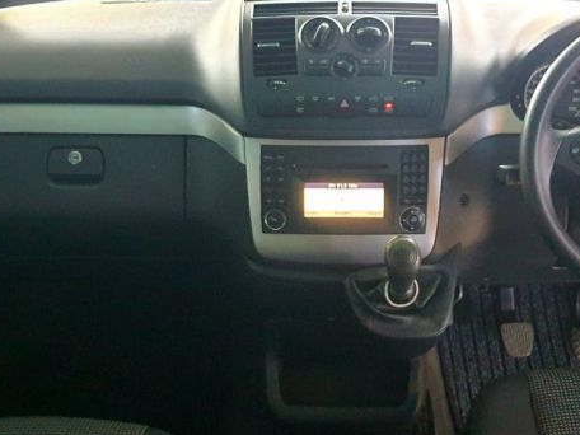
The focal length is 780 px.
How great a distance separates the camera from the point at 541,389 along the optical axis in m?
1.26

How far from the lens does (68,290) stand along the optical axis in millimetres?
1784

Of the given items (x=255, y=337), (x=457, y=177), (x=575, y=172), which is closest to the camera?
(x=575, y=172)

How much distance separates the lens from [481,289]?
198 centimetres

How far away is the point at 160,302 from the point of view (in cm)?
178

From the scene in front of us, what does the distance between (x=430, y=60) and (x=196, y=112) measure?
438 millimetres

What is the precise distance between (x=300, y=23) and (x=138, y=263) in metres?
0.63

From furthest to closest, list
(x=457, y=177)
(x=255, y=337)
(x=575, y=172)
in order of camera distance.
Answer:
(x=255, y=337) → (x=457, y=177) → (x=575, y=172)

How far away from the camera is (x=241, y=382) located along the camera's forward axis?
1896mm

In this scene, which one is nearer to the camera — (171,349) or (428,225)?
(428,225)

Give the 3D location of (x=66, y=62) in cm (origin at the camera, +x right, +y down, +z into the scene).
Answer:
(-42, -29, 148)

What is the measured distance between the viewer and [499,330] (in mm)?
1986

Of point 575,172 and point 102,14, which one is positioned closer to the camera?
point 575,172

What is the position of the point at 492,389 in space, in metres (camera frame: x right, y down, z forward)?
(0.34, 0.29, 1.29)

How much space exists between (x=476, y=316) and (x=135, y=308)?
0.86 m

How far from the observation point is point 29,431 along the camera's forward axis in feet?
3.96

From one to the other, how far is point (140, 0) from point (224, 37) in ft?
0.94

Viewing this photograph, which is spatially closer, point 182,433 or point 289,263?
point 289,263

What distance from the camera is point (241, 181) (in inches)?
56.6

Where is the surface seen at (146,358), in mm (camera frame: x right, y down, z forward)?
(-350, 345, 1908)

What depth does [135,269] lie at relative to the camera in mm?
1676

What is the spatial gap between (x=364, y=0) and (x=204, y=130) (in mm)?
374

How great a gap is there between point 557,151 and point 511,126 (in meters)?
0.18
